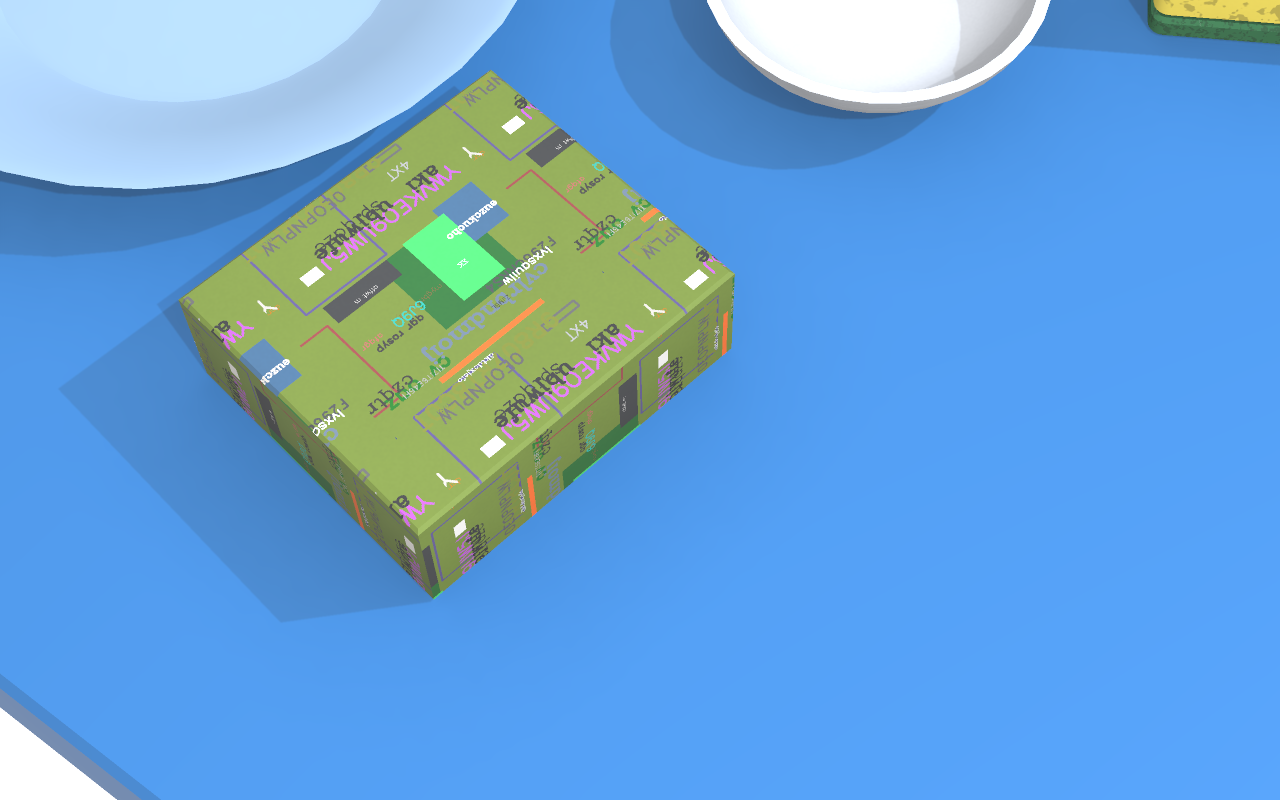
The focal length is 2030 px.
### Width of the box at (462, 327) please.
Approx. 0.089m

### Say the depth of the box at (462, 327).
Approx. 0.405m

